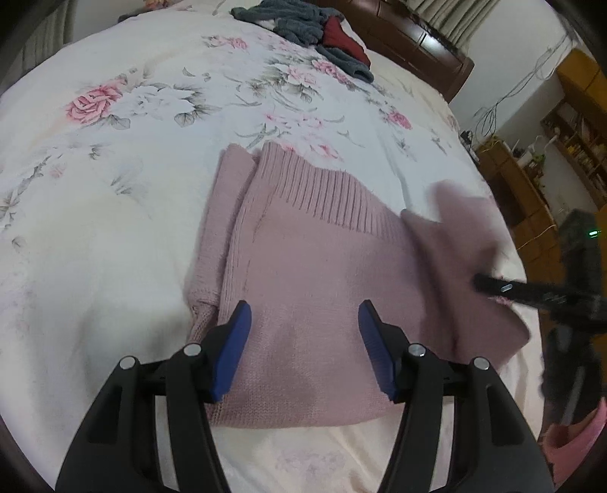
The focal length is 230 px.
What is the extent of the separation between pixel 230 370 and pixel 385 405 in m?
0.15

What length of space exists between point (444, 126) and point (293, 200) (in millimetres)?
1132

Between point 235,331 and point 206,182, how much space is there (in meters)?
0.16

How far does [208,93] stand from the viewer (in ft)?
0.90

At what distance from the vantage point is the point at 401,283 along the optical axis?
0.769 ft

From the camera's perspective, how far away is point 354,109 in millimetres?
467

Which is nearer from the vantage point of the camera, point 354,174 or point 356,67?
point 354,174

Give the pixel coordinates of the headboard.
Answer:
[417,41]

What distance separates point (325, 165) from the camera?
0.996 feet

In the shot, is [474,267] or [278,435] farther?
[474,267]

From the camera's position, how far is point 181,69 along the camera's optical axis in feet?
0.90

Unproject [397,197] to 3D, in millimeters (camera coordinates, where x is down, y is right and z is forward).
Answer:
(-83, 151, 350)

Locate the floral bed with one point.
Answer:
[113, 197]

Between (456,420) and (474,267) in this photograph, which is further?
(474,267)

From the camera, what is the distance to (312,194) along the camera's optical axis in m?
0.24

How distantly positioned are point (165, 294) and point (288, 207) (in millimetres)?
134

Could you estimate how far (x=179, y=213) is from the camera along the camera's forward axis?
0.17 m

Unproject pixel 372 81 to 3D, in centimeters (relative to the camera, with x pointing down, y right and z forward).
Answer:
(-60.3, 24.5, 65.3)

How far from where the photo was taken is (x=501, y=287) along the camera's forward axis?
15.2cm
